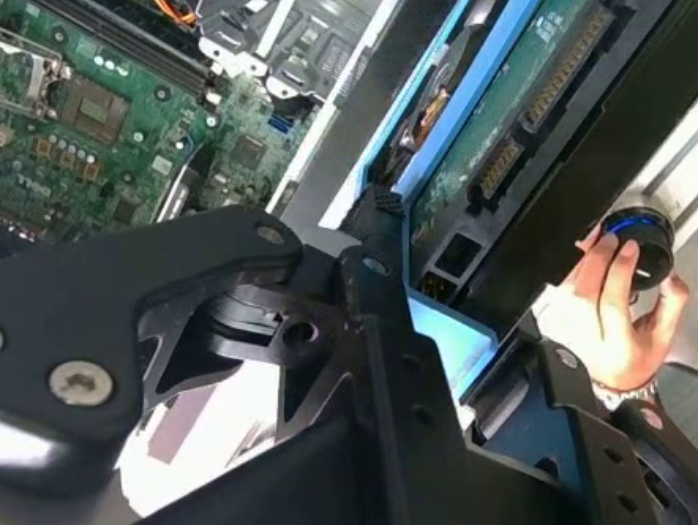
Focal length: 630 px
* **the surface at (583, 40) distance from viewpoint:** 10.7 centimetres
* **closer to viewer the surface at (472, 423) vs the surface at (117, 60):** The surface at (472, 423)
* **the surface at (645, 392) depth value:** 53.1 centimetres
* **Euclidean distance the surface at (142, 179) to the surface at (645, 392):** 45.7 centimetres
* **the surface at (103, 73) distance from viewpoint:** 45.7 centimetres
